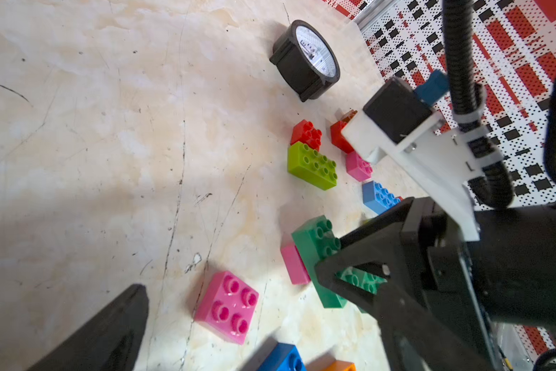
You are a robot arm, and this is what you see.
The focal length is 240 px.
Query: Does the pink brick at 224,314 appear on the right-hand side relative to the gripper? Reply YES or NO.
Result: NO
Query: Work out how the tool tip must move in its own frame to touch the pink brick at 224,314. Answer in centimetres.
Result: 2.3 left, 6.6 down, 3.4 forward
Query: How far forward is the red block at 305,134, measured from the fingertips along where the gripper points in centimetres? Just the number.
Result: 20.9
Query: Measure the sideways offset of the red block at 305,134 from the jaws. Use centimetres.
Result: 5.5 right
